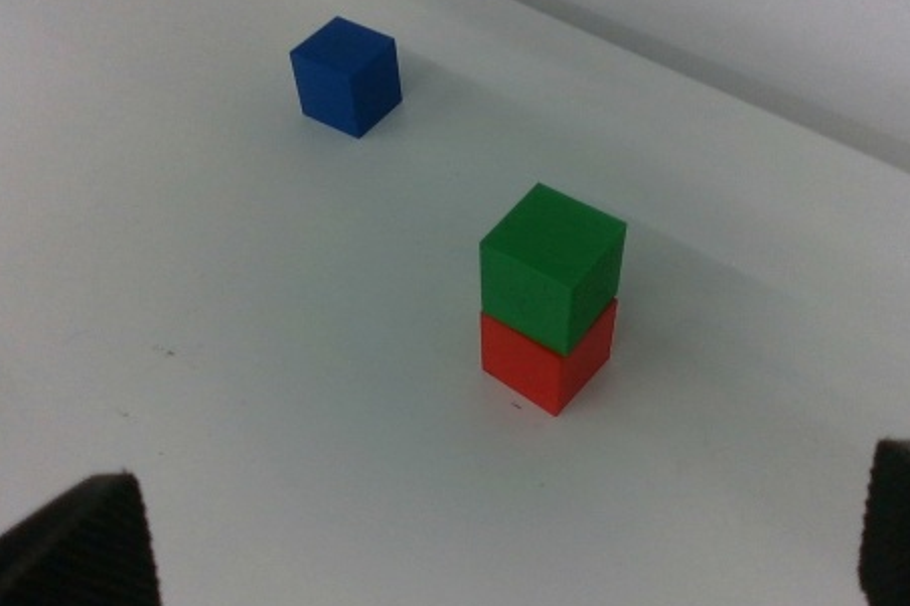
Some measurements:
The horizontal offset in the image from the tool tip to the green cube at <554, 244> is 3cm to the right.
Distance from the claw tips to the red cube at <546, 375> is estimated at 32cm.
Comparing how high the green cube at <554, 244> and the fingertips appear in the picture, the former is higher.
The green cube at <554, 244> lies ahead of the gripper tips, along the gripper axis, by 28cm.
